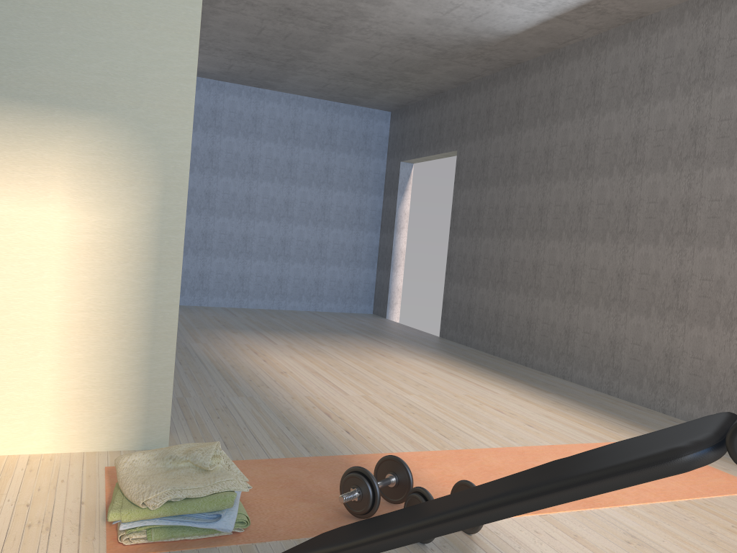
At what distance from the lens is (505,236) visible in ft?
19.8

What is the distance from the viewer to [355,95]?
7890 mm

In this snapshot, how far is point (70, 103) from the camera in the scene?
8.12 feet

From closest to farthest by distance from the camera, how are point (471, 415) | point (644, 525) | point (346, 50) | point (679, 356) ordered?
point (644, 525)
point (471, 415)
point (679, 356)
point (346, 50)

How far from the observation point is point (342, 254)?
337 inches

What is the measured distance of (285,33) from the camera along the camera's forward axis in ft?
18.8

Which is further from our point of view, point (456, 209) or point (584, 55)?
point (456, 209)

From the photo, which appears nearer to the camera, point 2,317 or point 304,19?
point 2,317

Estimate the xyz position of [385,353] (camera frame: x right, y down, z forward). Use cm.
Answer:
(15, 68, 566)

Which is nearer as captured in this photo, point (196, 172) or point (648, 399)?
point (648, 399)

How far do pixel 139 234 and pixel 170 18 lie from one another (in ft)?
2.90

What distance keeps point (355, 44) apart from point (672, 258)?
11.0ft

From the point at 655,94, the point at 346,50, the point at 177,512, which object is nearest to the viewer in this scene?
the point at 177,512

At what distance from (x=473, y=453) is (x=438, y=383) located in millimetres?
1544

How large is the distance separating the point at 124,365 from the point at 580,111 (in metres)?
4.11

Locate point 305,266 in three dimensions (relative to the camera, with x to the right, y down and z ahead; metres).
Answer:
(-0.83, -0.14, 8.38)

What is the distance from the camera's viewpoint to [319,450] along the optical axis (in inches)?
113

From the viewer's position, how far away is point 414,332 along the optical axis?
7.27 m

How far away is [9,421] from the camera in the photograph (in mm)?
2480

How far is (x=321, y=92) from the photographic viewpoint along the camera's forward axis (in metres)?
7.90

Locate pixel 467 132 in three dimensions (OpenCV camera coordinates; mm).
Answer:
(1054, -1537, 6800)

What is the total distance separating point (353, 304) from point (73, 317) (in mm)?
6226

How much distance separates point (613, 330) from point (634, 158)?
1262 millimetres
